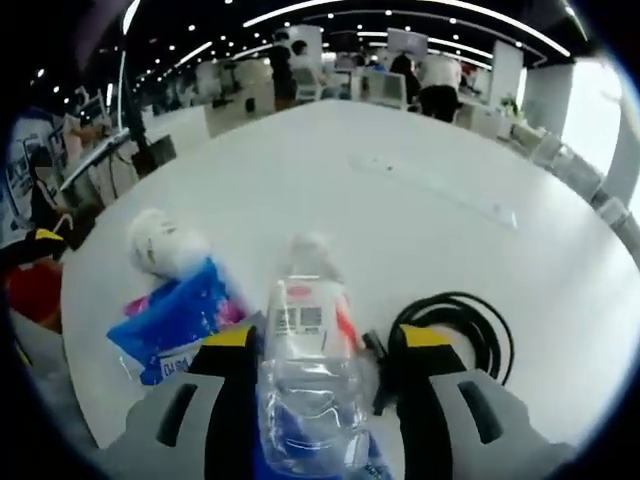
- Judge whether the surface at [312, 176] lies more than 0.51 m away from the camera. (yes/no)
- no
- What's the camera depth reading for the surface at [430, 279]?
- 0.183 m
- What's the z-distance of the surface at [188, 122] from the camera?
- 1.389 m
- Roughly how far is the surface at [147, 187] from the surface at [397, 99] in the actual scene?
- 2.264 m
